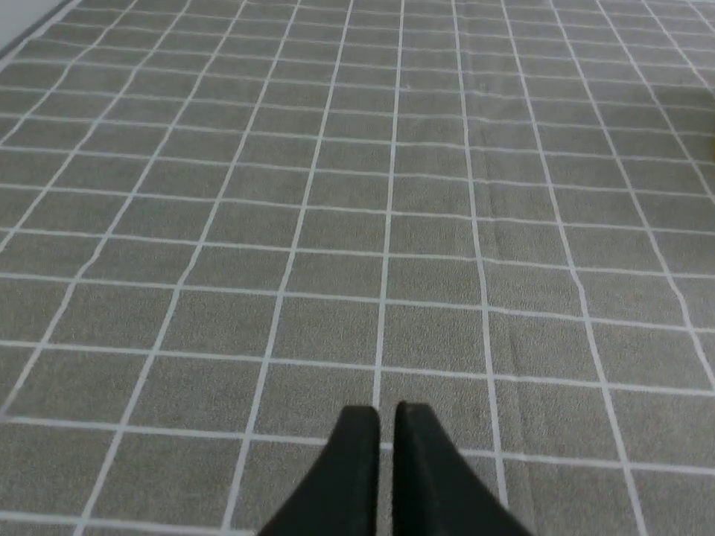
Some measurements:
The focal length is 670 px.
Looking at this photo, what's the depth of pixel 30,97? Reply in plain English.
From the viewpoint of this photo, pixel 30,97 is 18.2 in away.
What is the Euclidean distance between pixel 608,464 and pixel 176,316? Reply in plain English.
A straight line from pixel 608,464 to pixel 176,316 would be 7.5 in long.
I want to know how far pixel 505,140 is from the camera. Reply in plain English.
Looking through the camera, pixel 505,140 is about 17.4 in away.
Distance from camera to pixel 176,316 minus distance to pixel 186,472: what is it? Reply in plain English.
Compared with pixel 186,472, pixel 176,316 is farther from the lens by 2.4 in.
How long would a straight line from pixel 30,97 to pixel 505,140 be? Reply in plain English.
Pixel 30,97 and pixel 505,140 are 12.6 in apart.
Tell me the distance from the viewpoint to pixel 608,464. Reply in plain English.
The camera's distance to pixel 608,464 comes out to 10.0 in.
What is the distance between pixel 186,472 and pixel 290,359, measured point to point? Reply in plain English.
The Euclidean distance from pixel 186,472 to pixel 290,359 measures 2.6 in.
